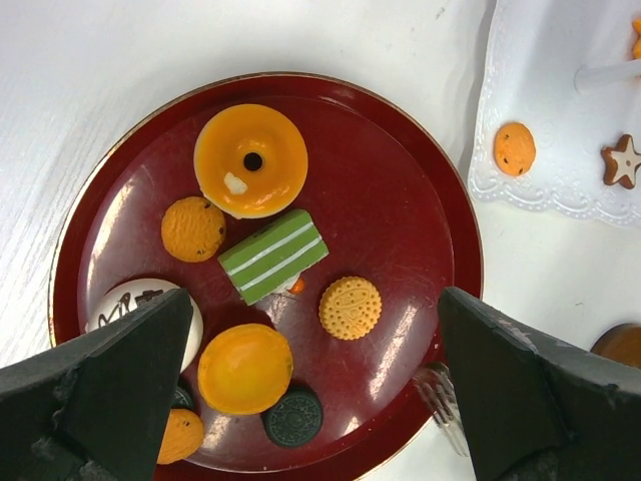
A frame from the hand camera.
The green striped cake and the red tray seen at [385, 199] differ in distance from the gripper's fingertips, and the closer object is the green striped cake.
Carrying the orange donut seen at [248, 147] to the red tray seen at [385, 199] means a horizontal move to the right in the frame.
